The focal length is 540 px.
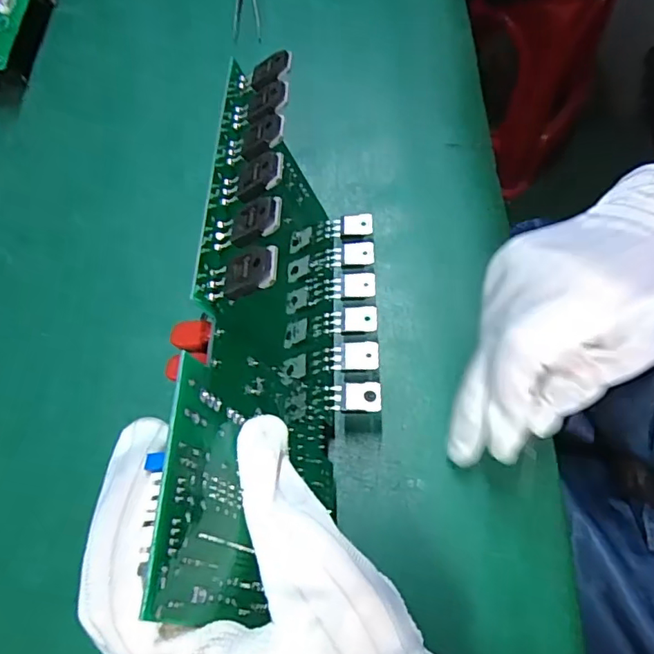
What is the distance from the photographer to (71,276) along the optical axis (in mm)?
342

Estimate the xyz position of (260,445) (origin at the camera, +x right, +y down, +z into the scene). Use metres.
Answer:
(-0.023, 0.042, 0.188)

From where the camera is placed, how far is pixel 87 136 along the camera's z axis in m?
0.399

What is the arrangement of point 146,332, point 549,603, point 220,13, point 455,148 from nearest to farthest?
point 549,603 < point 146,332 < point 455,148 < point 220,13

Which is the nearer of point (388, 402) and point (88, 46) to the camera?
point (388, 402)

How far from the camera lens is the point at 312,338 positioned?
0.983ft

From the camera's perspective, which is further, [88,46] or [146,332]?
[88,46]

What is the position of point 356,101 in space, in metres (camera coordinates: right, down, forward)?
(0.022, -0.166, 0.394)

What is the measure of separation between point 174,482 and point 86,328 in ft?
0.678

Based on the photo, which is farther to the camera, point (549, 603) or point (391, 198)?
point (391, 198)

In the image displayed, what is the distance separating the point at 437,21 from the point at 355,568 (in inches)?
16.11

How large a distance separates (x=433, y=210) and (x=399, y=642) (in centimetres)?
25.3

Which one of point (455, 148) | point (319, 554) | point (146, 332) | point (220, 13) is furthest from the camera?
point (220, 13)

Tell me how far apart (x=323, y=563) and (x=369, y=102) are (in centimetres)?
33.1

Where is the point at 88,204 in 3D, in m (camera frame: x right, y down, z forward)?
(-0.164, -0.084, 0.369)

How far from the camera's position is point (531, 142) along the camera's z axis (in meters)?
1.090

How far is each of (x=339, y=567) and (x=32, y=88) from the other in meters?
0.422

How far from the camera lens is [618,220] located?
25.1cm

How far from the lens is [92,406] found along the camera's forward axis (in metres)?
0.308

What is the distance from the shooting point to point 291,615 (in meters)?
0.161

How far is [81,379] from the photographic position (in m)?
0.315

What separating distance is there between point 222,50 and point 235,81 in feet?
0.650

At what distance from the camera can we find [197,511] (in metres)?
0.158
